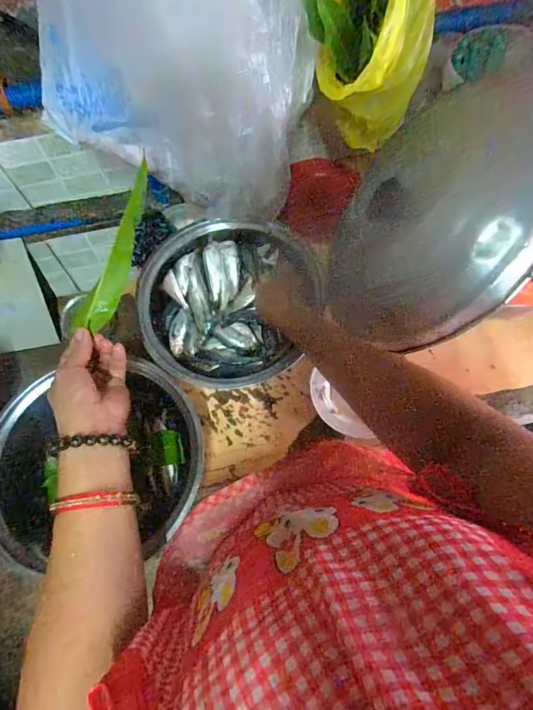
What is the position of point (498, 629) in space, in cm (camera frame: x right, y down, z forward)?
(9.1, 10.7, 15.9)

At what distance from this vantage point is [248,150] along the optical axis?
0.430 meters

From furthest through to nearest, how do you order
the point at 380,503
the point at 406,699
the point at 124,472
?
the point at 124,472, the point at 380,503, the point at 406,699

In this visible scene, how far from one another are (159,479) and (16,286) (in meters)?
0.479

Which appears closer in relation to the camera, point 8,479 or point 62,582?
point 62,582

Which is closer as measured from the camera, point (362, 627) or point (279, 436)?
point (362, 627)

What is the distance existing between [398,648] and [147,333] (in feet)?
1.484

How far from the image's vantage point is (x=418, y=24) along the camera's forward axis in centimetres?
40.3

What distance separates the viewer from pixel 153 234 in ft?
2.079

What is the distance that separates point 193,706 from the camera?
0.639 ft

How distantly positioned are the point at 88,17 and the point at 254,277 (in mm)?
322

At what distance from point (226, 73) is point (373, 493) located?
1.290 feet

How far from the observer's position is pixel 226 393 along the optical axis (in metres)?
0.589

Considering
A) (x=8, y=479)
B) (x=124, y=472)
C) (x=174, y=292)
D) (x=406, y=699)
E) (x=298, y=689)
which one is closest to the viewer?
(x=406, y=699)

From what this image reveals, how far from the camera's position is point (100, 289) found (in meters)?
0.423

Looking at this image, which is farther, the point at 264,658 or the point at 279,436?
the point at 279,436

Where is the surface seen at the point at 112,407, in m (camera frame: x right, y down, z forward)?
(-0.145, 0.049, 0.383)

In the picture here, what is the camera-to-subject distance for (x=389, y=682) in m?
0.156

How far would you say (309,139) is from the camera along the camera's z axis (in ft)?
2.272

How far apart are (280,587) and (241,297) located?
0.409 m

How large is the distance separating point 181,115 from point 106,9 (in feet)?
0.328

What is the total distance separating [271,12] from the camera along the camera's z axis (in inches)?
13.87

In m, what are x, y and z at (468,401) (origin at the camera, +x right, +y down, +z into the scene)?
(0.166, 0.038, 0.332)
